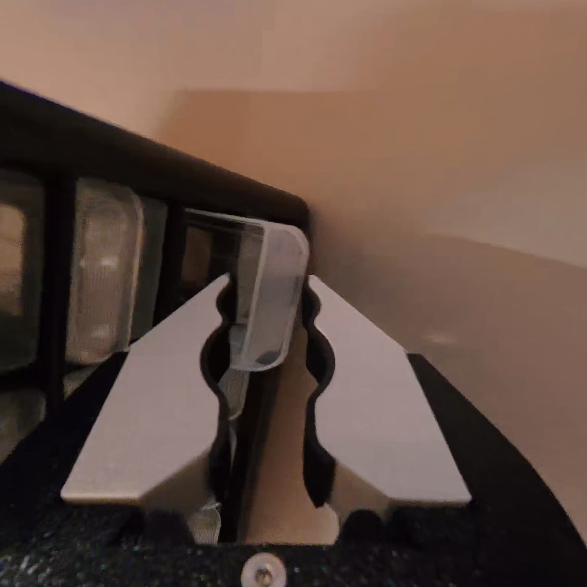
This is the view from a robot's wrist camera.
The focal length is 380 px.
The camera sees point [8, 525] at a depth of 54mm.
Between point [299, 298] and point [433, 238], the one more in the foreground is point [299, 298].
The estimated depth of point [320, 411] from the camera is 79mm.
